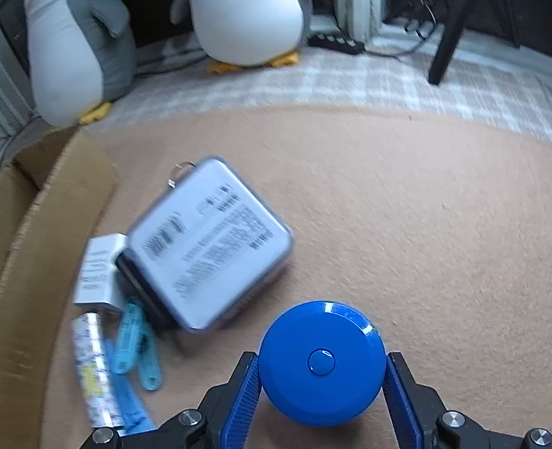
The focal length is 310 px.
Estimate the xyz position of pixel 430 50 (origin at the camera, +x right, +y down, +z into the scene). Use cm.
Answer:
(17.1, -22.1, 29.3)

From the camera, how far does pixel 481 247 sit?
0.152m

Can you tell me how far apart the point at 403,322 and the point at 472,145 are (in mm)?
155

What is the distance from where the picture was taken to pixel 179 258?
14.6cm

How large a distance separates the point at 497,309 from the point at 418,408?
102 millimetres

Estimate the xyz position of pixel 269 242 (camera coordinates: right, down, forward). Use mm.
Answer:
(-3, 8, 144)

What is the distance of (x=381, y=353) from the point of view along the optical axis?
98 mm

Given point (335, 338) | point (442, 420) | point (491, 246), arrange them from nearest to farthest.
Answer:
point (442, 420) < point (335, 338) < point (491, 246)

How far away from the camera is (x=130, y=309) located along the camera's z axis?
160mm

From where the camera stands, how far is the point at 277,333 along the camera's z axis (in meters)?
0.107

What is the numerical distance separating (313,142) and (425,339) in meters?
0.156

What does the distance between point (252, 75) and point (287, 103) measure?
0.083 metres

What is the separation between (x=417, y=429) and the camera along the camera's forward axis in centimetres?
6.0

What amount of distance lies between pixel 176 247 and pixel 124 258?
41 millimetres

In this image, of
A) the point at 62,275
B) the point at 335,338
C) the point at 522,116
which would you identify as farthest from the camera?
the point at 522,116

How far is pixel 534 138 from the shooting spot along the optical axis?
0.641ft

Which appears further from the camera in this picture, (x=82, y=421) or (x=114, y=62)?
(x=114, y=62)

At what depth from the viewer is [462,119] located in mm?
215

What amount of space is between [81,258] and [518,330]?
29.9cm

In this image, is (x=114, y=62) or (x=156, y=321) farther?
(x=114, y=62)

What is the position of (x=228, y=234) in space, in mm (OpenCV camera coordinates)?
(-23, 4, 146)

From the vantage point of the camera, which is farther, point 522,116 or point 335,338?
point 522,116

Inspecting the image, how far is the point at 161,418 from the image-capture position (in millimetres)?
135
